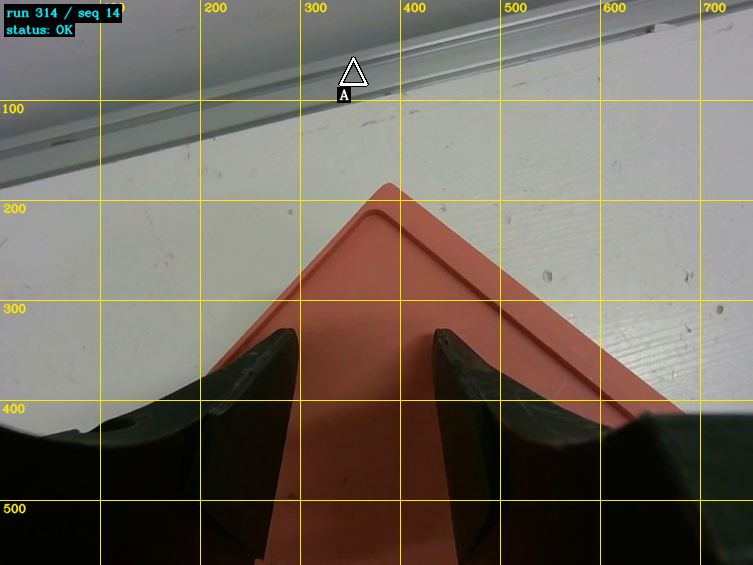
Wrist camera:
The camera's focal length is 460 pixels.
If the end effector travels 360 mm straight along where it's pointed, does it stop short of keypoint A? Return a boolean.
false
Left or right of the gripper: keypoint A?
left
